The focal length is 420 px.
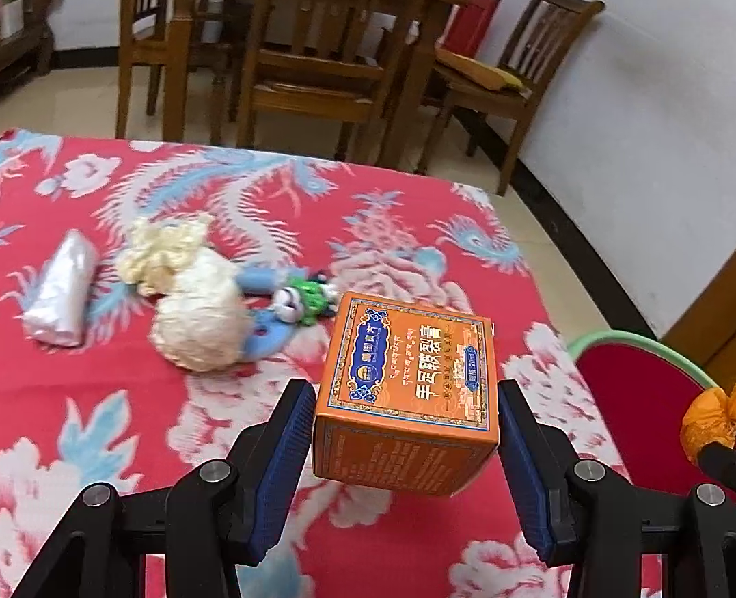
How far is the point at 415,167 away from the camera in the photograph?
65.21 inches

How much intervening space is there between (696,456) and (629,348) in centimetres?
22.8

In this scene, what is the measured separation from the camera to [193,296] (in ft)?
0.59

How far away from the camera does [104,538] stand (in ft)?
0.18

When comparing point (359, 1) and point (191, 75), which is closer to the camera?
point (359, 1)

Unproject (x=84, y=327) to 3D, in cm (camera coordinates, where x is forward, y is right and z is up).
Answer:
(21.8, -17.6, -1.9)

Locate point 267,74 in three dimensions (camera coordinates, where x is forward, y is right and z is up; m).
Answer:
(0.918, -0.260, 0.549)

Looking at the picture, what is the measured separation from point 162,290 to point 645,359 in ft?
1.49

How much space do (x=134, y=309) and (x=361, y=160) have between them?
0.99 meters

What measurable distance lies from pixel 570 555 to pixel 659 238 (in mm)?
1338

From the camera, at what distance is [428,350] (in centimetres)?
11.5

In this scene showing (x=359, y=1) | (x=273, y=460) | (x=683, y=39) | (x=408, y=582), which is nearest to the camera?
(x=273, y=460)

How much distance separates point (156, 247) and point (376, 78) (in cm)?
90.9

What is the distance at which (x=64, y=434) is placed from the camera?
171 millimetres

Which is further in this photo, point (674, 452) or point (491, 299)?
point (674, 452)

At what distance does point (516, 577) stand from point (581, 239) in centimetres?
145.8

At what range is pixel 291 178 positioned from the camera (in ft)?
1.26

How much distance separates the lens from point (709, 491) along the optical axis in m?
0.06

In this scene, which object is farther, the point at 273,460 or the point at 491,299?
the point at 491,299

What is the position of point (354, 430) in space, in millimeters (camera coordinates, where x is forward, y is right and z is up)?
(102, -4, -33)

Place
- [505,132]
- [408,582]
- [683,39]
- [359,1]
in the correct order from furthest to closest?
[505,132] > [683,39] > [359,1] > [408,582]

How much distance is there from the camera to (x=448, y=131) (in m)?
2.08

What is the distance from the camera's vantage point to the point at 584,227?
139.0 centimetres
